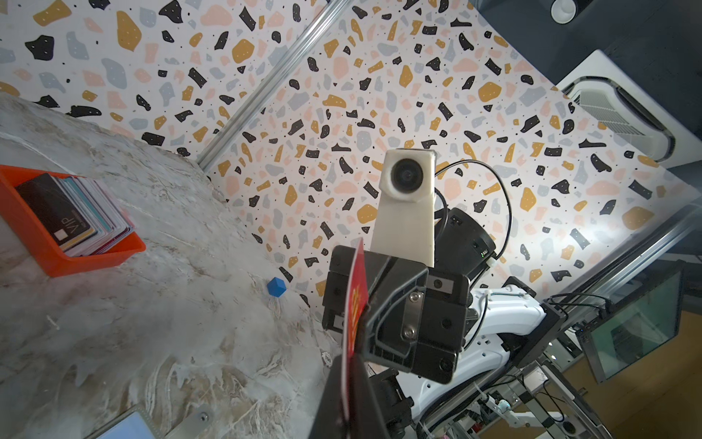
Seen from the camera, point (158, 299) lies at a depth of 36 cm.
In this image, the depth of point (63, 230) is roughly 28 cm.
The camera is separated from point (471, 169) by 74 cm.
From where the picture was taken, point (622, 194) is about 67 cm away.
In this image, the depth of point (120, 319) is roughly 30 cm.
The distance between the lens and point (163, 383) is 29 cm.
